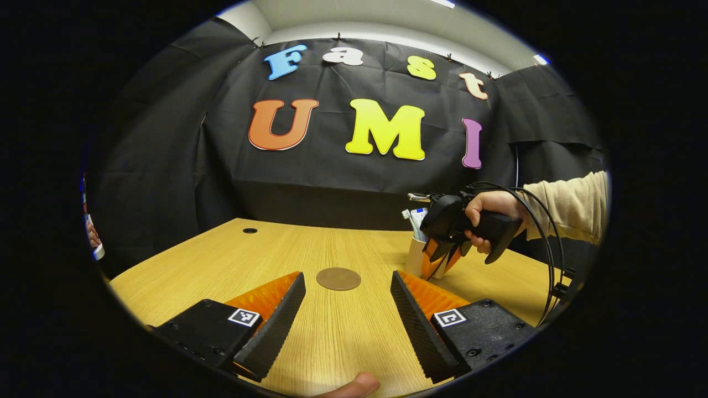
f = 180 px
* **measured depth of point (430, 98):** 70.4 cm
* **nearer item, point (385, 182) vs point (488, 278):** point (488, 278)
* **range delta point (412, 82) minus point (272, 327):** 63.1 cm
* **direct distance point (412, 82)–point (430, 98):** 14.8 cm
